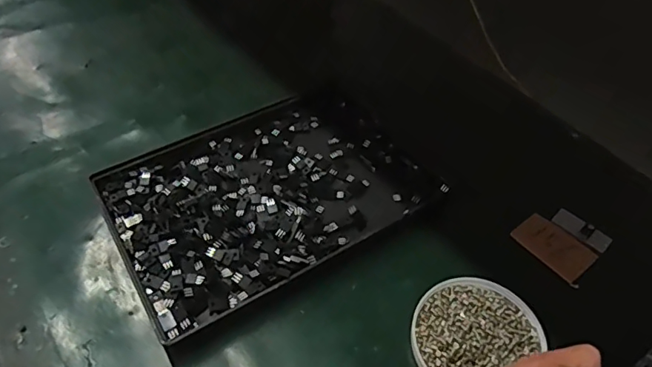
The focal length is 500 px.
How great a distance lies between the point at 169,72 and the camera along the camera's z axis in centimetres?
58.5

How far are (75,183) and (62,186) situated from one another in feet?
0.04

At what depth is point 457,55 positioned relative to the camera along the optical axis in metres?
0.70

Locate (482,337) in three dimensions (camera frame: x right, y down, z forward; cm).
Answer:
(12.1, 12.0, 38.5)

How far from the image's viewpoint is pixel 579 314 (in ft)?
2.26

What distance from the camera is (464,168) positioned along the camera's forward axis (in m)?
0.74

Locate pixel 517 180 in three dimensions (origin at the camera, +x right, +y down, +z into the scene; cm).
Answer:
(28.4, -0.4, 73.8)

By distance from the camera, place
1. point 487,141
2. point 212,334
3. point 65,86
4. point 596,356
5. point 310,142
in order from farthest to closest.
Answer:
point 487,141 → point 65,86 → point 310,142 → point 212,334 → point 596,356

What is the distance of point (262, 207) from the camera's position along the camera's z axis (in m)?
0.46

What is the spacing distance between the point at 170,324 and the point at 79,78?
1.203 feet

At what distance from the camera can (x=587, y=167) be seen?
706 millimetres

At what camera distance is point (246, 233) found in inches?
17.31

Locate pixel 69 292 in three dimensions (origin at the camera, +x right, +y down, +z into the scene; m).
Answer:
(-0.213, 0.091, 0.413)

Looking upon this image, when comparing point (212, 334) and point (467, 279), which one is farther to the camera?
point (467, 279)

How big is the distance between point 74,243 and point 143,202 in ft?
0.23

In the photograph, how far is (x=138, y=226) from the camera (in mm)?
432

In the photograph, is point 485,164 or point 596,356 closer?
point 596,356

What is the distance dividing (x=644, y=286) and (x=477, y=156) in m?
0.28

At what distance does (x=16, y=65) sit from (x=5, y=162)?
0.17 m

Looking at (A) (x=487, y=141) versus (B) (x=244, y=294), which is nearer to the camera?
(B) (x=244, y=294)

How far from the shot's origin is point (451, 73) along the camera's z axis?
71.2 centimetres

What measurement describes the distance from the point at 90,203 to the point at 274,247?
19.3 cm

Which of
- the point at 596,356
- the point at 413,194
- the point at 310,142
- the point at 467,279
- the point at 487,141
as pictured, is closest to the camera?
the point at 596,356
